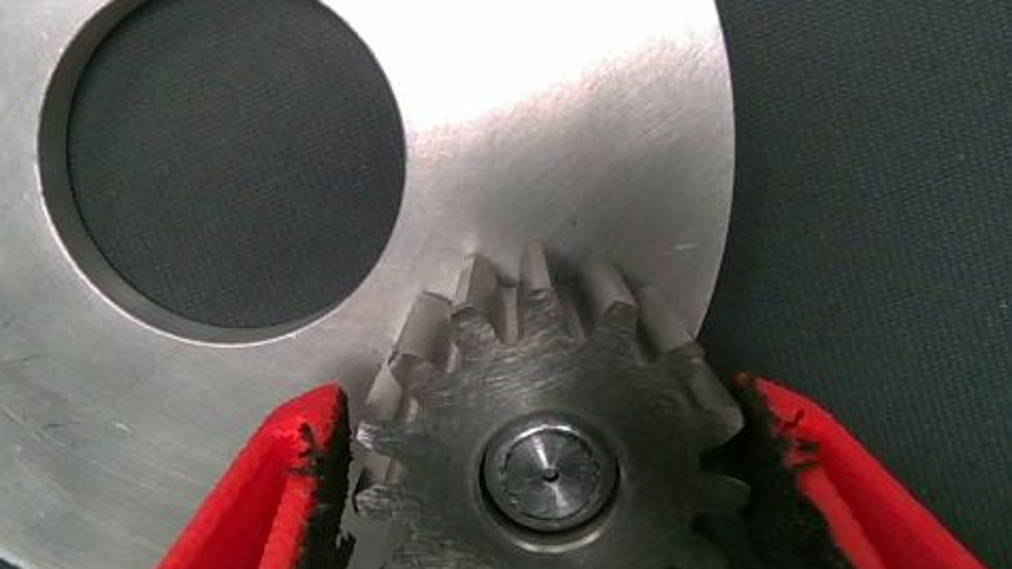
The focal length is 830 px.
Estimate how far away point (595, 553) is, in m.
0.085
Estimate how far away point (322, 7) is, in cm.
11.3
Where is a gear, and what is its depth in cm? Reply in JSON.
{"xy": [552, 425], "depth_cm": 8.3}
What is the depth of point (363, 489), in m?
0.085
